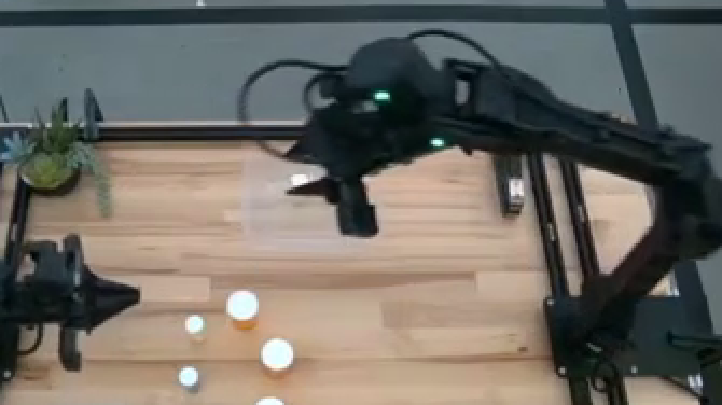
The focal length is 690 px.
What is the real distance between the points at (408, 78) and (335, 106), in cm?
14.0
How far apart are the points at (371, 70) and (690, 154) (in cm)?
30.5
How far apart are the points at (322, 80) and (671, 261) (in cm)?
43.6
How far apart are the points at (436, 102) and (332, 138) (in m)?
0.10
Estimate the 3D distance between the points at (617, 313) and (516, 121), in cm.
41.0
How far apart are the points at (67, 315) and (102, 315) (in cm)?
5.4
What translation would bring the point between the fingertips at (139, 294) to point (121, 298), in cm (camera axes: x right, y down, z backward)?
-1.9, 0.4, 1.8
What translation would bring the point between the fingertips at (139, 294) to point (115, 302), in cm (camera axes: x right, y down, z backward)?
-2.6, 0.9, 2.4
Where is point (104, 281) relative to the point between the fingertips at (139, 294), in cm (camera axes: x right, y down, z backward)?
-4.3, -1.7, 0.8
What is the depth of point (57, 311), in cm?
86.0
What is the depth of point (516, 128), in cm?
61.3
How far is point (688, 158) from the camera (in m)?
0.63
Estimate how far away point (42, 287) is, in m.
0.82
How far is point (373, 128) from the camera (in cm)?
69.8
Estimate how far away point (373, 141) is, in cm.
69.8
